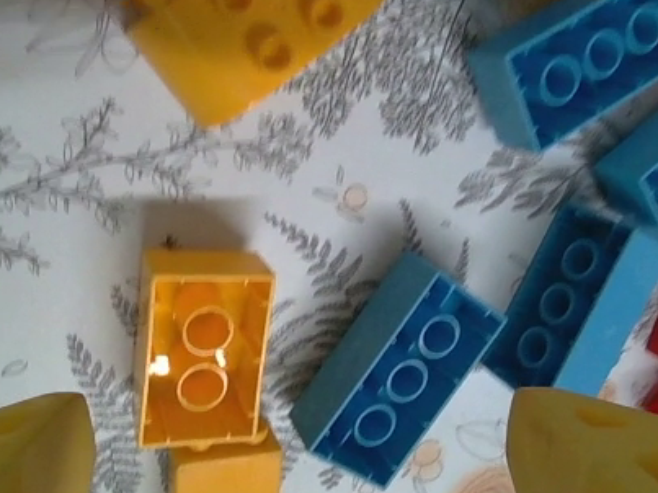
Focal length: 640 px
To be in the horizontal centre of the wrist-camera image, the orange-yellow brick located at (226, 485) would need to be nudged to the right.
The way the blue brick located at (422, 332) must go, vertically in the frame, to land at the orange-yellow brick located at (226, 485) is down.
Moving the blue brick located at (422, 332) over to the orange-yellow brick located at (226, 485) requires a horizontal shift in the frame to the left.
